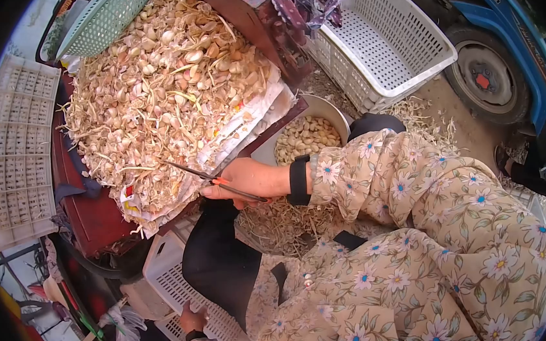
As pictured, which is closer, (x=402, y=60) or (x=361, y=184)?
(x=361, y=184)

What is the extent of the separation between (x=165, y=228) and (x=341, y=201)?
45.1 cm

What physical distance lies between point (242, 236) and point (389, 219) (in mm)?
639

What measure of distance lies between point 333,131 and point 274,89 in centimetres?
33.9

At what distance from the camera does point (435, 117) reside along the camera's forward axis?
0.621 meters

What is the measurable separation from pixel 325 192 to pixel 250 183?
10.0 centimetres

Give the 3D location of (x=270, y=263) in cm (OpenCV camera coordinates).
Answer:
(-0.8, 20.1, 39.9)

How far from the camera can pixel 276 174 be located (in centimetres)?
26.6

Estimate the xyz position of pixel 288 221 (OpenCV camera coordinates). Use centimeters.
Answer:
(5.7, 18.6, 71.2)

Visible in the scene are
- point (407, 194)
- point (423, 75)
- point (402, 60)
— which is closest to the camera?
point (407, 194)

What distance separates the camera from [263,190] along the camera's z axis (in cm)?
26.6

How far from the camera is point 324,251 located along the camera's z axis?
308 millimetres

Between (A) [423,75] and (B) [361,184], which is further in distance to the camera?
(A) [423,75]

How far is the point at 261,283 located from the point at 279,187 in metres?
0.244

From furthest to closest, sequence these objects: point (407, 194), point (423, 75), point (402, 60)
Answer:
point (402, 60)
point (423, 75)
point (407, 194)

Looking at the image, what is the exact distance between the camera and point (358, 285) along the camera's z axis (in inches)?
6.77

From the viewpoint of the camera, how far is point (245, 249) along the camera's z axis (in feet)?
1.551

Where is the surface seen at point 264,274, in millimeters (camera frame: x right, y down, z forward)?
(-21, 223, 384)

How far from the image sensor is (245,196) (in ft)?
0.892

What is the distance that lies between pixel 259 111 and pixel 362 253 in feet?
0.898

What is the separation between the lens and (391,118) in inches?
10.63

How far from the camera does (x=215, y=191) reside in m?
0.280
